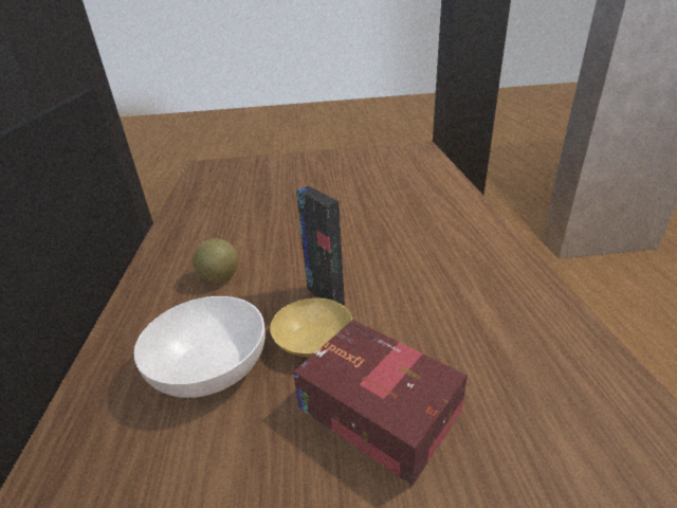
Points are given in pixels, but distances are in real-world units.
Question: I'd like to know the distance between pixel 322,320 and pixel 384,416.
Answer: 21 cm

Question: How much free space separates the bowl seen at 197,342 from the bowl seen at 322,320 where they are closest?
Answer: 1 cm

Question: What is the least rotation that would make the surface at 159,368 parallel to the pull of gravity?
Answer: 48°

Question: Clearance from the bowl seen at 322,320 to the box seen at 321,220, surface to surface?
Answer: 1 cm

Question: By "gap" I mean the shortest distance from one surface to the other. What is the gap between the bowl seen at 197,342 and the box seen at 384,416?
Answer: 6 cm

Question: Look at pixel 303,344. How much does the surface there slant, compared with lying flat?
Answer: 0°

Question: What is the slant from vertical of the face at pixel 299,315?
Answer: 47°

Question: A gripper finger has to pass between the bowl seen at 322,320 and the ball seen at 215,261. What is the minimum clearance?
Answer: 13 cm

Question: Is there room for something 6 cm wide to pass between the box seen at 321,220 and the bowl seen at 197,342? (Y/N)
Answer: Y

